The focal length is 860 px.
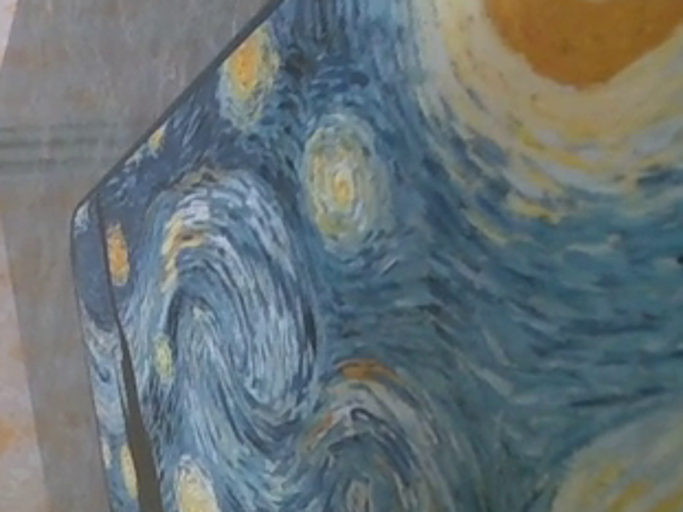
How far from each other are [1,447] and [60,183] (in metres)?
0.317

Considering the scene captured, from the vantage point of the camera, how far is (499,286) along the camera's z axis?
3.32 inches

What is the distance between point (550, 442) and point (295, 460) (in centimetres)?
4.8

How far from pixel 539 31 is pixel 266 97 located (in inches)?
2.01

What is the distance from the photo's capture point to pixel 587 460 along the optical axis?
3.02 inches

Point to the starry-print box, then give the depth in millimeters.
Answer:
(455, 293), 90 millimeters

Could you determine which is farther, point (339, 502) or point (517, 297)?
point (339, 502)

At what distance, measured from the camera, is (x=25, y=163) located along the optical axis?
59.6cm

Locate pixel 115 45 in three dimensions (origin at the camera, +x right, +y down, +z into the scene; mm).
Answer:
(-106, -99, 393)

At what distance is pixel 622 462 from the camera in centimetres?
7.4

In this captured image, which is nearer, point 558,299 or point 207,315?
point 558,299

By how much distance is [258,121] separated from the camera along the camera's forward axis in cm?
12.2

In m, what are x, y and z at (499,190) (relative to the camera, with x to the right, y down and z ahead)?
(0.015, -0.006, 0.083)

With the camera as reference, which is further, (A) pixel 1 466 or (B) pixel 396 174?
(A) pixel 1 466

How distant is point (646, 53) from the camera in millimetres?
68

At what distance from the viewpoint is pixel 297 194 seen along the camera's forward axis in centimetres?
11.5

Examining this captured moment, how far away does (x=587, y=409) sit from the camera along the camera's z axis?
0.251 feet

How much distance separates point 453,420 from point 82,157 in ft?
1.326
